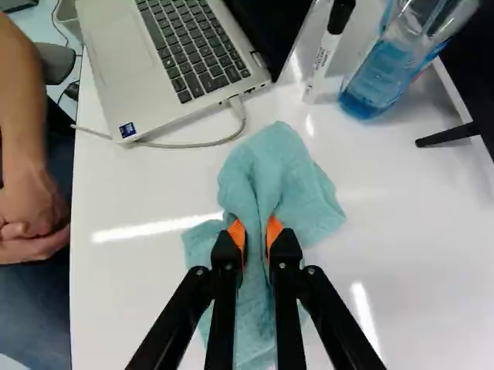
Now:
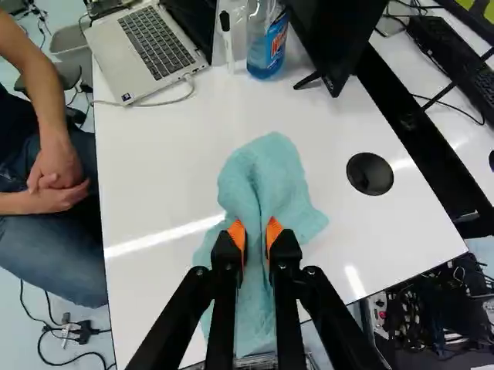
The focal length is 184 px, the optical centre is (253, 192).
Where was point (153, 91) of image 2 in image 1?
[174, 122]
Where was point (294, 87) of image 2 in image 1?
[418, 142]
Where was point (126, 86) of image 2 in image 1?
[129, 109]
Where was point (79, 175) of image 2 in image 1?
[60, 218]
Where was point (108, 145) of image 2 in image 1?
[91, 217]
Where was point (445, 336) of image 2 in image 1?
out of view
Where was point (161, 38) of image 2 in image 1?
[196, 24]
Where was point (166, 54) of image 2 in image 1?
[202, 55]
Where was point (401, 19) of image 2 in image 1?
out of view
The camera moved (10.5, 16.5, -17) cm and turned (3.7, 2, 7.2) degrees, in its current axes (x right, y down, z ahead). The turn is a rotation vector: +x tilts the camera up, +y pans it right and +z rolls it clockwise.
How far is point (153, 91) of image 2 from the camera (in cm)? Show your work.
In image 1: (174, 122)
Lens distortion: small
Corrected for the turn = (174, 122) rotated by (-3.7, -2, -7.2) degrees = (161, 145)
Disparity in y = 145 − 91 = 54 px
Pixels from centre = 145 − 192 = -47 px
Depth = (focal length × move down − pixels from centre × move ahead) ÷ disparity = (184 × 16.5 − (-47) × (-17)) ÷ 54 = (3036 − 799) ÷ 54 = 2237 ÷ 54 = 41.4 cm
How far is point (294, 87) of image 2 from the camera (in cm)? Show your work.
In image 1: (418, 142)
Lens distortion: small
Corrected for the turn = (418, 142) rotated by (-3.7, -2, -7.2) degrees = (398, 137)
Disparity in x = 398 − 294 = 104 px
Pixels from centre = 398 − 253 = 145 px
Depth = (focal length × move right − pixels from centre × move ahead) ÷ disparity = (184 × 10.5 − 145 × (-17)) ÷ 104 = (1932 − (-2465)) ÷ 104 = 4397 ÷ 104 = 42.3 cm
